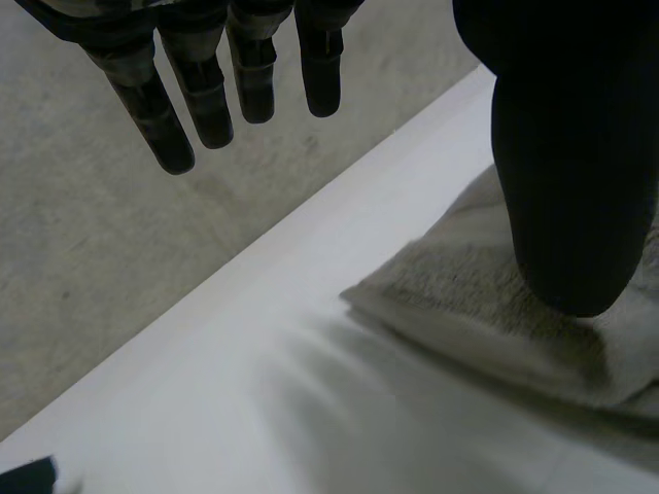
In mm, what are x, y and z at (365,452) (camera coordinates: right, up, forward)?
(15, -89, 177)

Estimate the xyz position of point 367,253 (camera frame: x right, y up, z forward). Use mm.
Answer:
(31, -3, 344)

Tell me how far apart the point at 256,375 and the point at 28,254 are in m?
0.407

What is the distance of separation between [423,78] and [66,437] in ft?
2.524

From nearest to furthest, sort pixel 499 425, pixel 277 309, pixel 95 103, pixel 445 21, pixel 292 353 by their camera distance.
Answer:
pixel 499 425, pixel 292 353, pixel 277 309, pixel 95 103, pixel 445 21

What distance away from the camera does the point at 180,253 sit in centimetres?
58.8

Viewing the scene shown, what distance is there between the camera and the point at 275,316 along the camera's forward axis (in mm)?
342

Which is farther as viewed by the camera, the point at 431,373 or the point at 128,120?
the point at 128,120

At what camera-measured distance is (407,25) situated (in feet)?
2.433

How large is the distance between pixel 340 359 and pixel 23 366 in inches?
19.12

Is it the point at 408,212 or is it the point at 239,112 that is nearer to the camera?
the point at 408,212

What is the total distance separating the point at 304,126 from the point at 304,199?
119 millimetres

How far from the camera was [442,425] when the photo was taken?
0.558 ft

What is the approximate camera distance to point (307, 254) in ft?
1.405

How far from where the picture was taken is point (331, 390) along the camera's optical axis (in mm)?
222

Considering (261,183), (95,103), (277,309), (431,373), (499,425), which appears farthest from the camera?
(261,183)

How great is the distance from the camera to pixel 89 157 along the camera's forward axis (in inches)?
20.70

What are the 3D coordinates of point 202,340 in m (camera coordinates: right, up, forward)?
(-0.125, -0.087, 0.393)

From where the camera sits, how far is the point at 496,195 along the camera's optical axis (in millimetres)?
293

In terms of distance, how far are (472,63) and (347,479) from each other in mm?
859

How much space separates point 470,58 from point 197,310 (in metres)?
0.724

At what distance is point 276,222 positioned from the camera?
0.652 metres

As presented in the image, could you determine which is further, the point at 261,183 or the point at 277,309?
the point at 261,183
